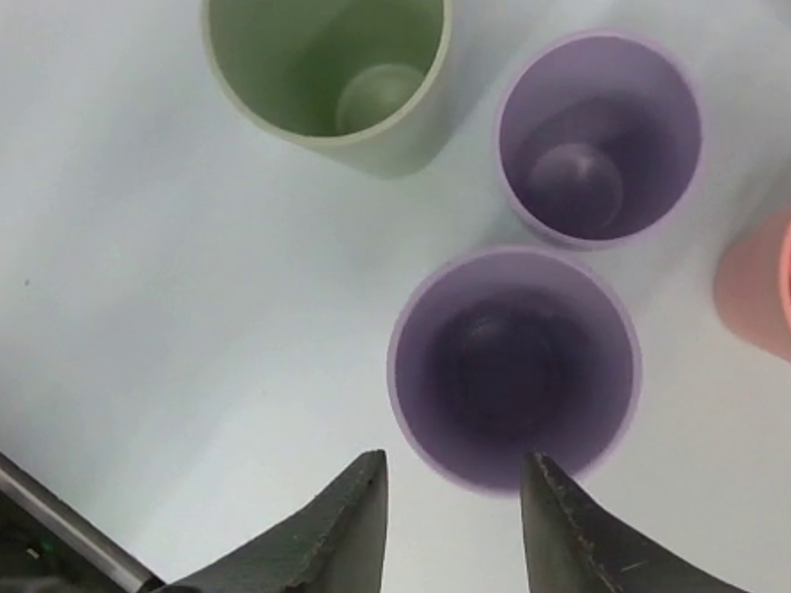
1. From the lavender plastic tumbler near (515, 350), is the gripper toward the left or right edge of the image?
Left
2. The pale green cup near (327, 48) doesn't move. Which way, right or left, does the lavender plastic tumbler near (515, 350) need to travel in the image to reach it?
Left
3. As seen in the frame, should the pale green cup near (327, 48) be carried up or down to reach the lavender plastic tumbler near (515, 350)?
Down
